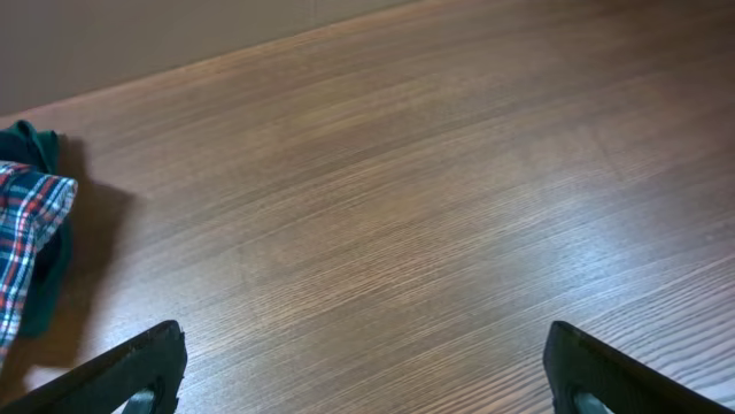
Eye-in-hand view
What lateral correction lines the TCP up with the striped fabric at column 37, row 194? Roughly is fine. Answer in a sentence. -> The sideways correction needed to align the end effector with the striped fabric is 32 centimeters left.
How far is the striped fabric in front of your fingers, counting only the direction they point? Roughly is fine. Answer in a sentence. -> Counting only the direction the gripper points, the striped fabric is ahead of the jaw tips by 25 centimeters.
